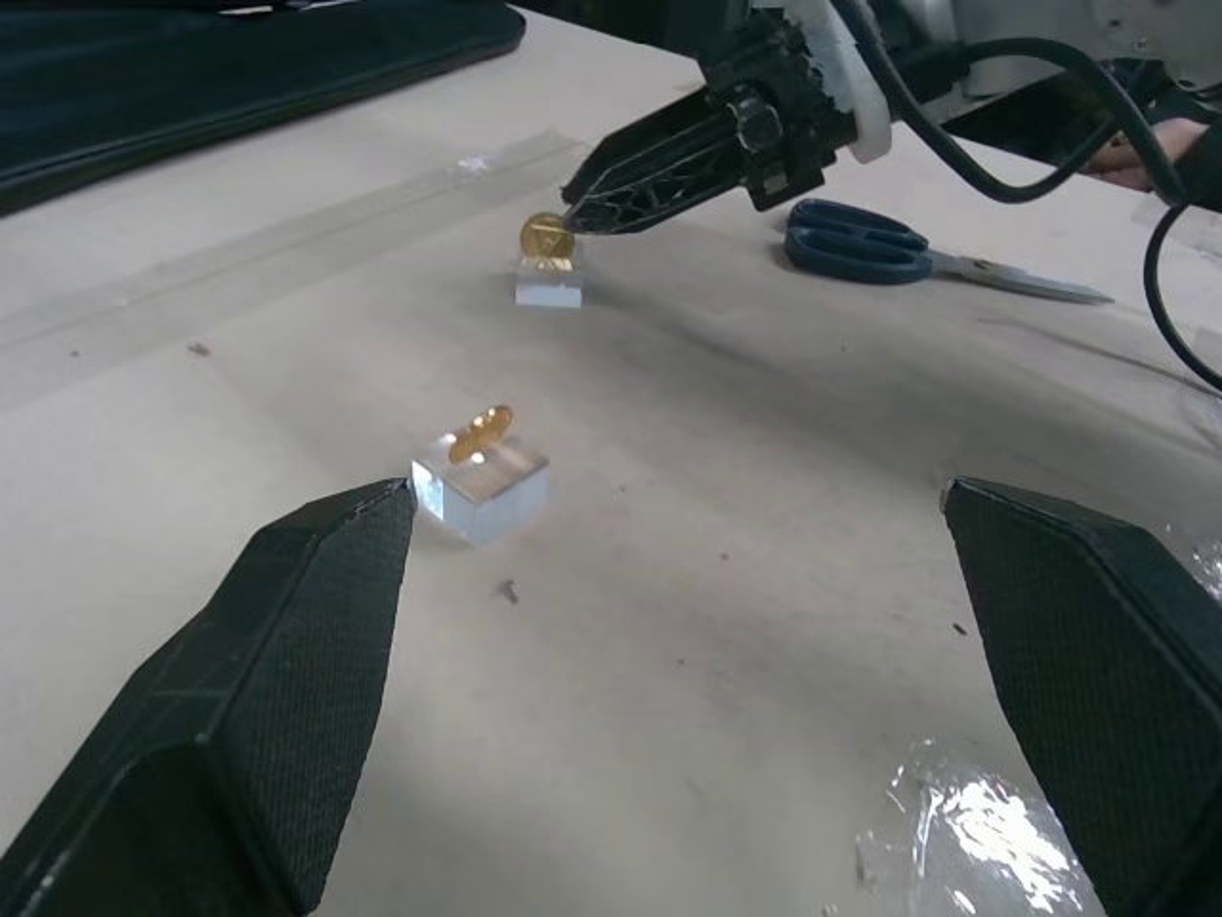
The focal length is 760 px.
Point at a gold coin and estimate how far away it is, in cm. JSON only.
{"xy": [545, 237], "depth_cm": 31.5}
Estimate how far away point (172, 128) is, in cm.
38.0
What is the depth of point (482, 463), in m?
0.234
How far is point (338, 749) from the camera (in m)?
0.073
